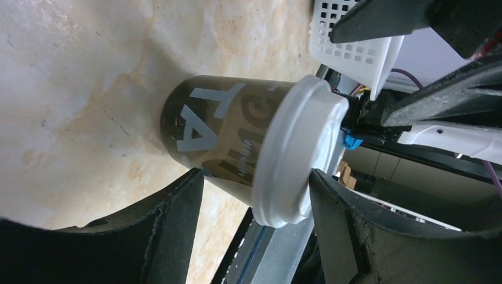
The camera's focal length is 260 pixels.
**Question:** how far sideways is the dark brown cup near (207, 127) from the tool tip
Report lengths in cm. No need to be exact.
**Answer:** 3 cm left

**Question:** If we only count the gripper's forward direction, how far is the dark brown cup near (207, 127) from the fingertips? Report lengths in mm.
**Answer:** 16 mm

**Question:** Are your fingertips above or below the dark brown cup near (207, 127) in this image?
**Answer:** below

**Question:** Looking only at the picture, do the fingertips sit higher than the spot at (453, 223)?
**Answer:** yes

